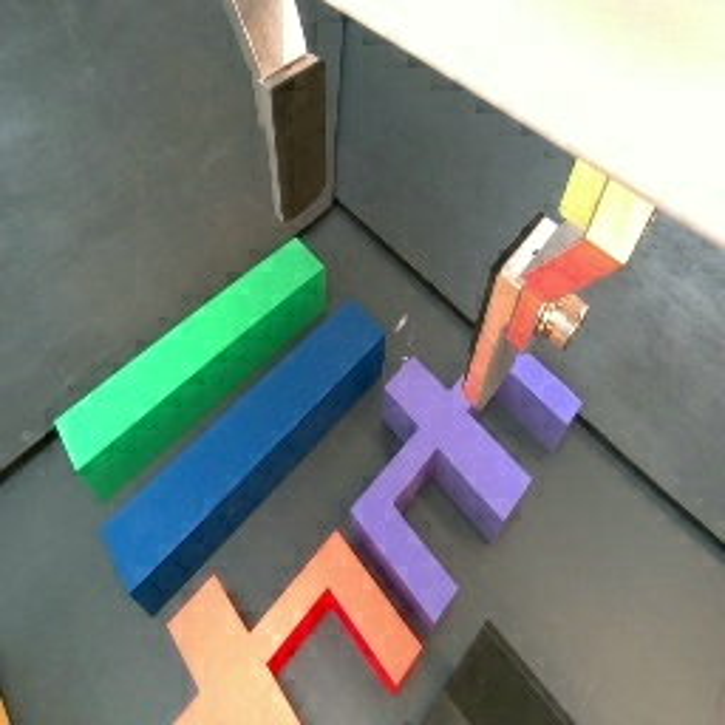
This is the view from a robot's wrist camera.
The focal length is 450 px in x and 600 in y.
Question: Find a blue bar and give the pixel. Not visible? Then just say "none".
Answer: x=250, y=446

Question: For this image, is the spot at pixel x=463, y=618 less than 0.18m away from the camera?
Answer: no

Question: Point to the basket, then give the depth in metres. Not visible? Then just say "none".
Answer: none

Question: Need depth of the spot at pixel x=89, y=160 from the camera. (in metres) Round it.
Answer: 0.32

